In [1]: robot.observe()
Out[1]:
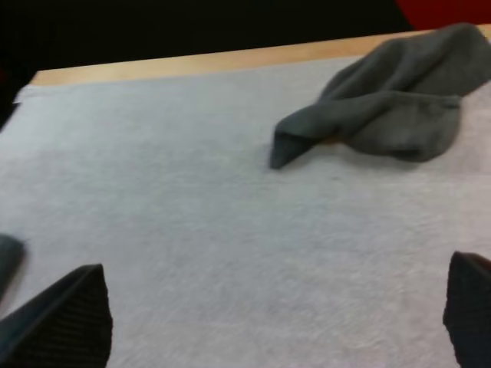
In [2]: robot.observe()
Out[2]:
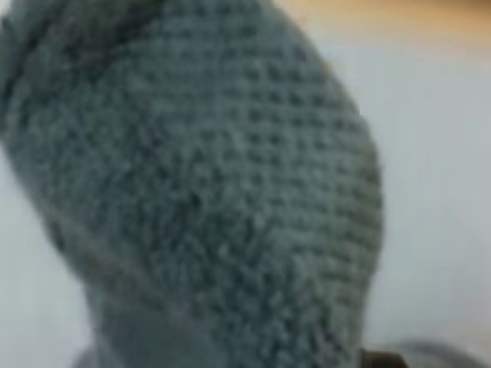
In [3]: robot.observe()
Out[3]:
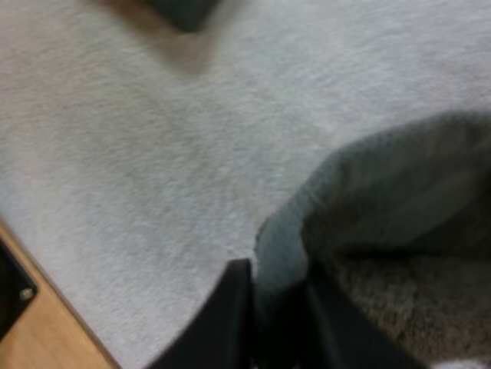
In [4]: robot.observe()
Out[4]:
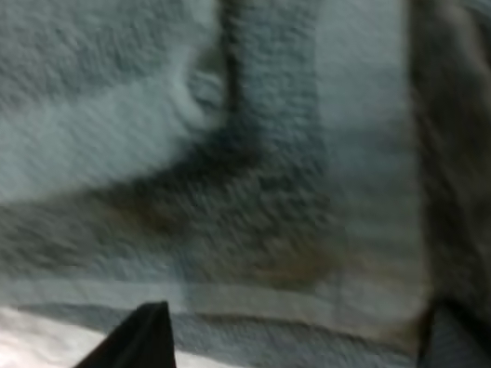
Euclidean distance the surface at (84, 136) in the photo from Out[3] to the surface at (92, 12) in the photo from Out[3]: 0.092 m
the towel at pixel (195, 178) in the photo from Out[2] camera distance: 0.116 m
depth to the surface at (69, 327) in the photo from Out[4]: 0.161 m
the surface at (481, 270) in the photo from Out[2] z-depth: 0.512 m
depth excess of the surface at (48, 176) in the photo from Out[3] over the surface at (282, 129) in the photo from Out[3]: 0.065 m
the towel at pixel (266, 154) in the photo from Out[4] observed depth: 0.119 m
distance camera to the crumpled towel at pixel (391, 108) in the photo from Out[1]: 0.490 m
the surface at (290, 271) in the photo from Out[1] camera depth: 0.459 m
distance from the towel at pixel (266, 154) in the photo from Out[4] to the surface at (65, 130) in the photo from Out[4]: 0.047 m
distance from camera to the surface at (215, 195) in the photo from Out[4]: 0.126 m
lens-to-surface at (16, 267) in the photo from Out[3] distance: 0.360 m
